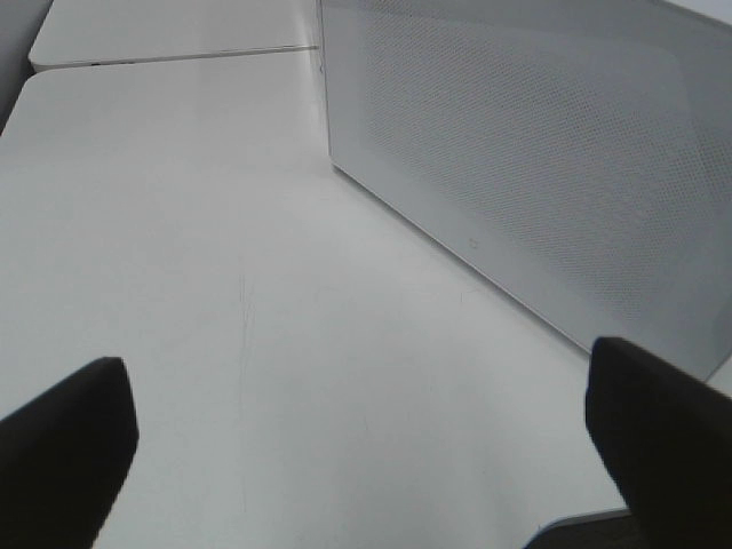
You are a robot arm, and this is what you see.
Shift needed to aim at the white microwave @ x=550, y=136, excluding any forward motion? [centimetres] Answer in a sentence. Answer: Correction is 10.8 centimeters to the right and 1.9 centimeters up.
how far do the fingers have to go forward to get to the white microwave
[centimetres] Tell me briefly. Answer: The white microwave: 21.6 centimeters.
